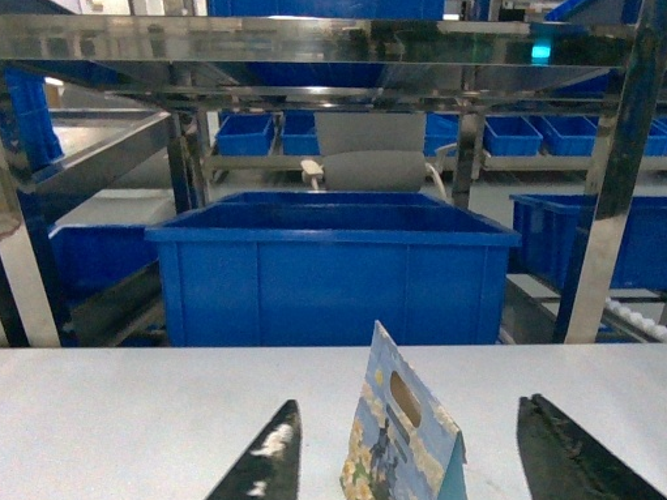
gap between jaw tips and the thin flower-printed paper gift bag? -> About 261 millimeters
